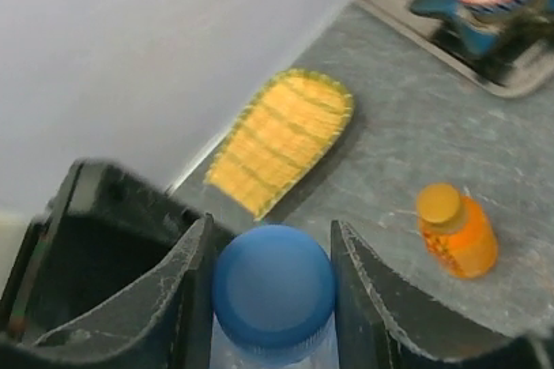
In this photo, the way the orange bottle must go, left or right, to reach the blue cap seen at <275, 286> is left.
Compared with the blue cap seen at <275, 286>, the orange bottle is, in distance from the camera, farther.
